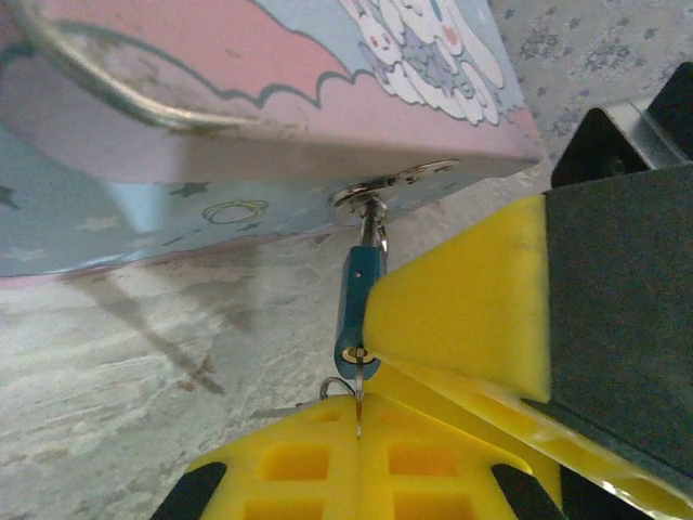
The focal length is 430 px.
| depth to the spot at (x=292, y=445) | 3 inches |
| farthest of the spot at (x=103, y=48) and the spot at (x=586, y=26) | the spot at (x=586, y=26) |
| the spot at (x=633, y=163) camera depth | 5 inches |
| the spot at (x=616, y=168) z-depth | 5 inches |
| the spot at (x=354, y=255) vs the spot at (x=419, y=437) closest | the spot at (x=419, y=437) |
| measured distance the spot at (x=586, y=26) to the spot at (x=633, y=163) | 21 inches |
